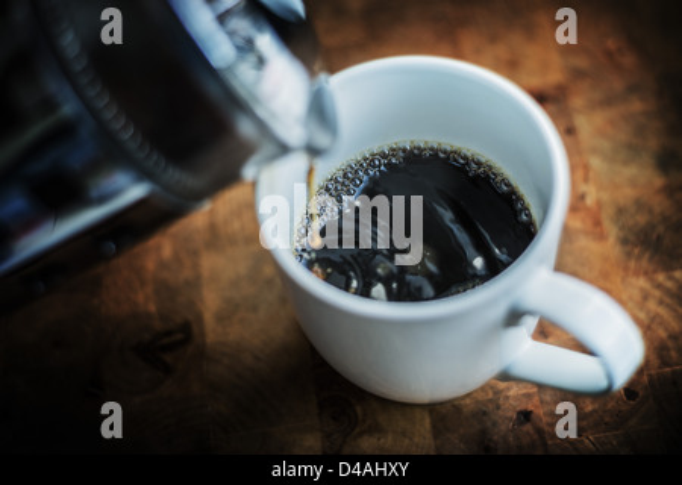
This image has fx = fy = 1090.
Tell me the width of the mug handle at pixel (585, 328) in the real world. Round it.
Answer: 0.04 metres
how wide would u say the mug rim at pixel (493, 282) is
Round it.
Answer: 0.07 metres
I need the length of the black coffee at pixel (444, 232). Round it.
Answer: 0.07 metres
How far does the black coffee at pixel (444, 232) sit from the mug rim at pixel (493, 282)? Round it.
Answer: 0.06 metres
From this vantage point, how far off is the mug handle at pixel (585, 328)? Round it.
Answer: 0.28 metres
